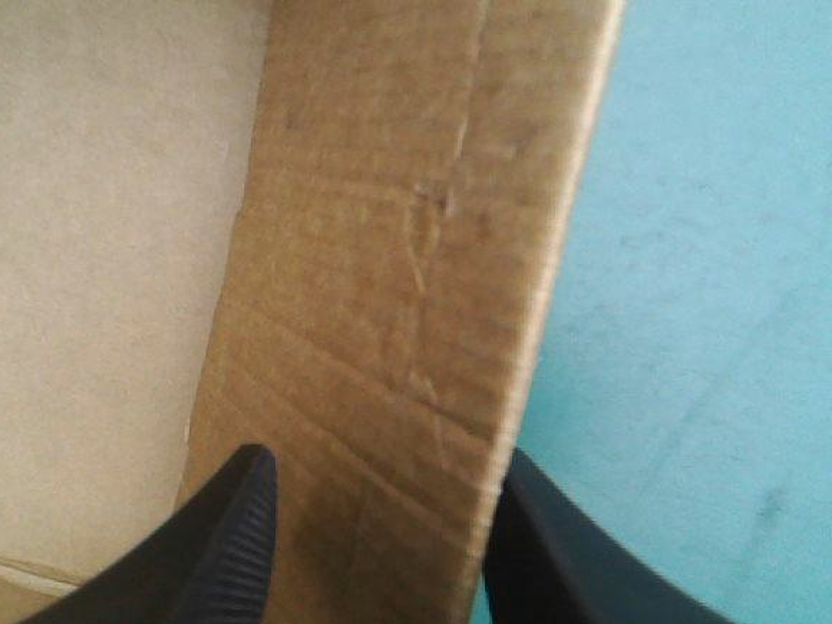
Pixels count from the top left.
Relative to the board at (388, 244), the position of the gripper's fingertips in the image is lower.
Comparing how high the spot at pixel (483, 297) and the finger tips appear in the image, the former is higher.
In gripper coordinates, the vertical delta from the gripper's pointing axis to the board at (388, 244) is 1.7 inches up.
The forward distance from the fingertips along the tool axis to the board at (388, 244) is 0.5 inches.
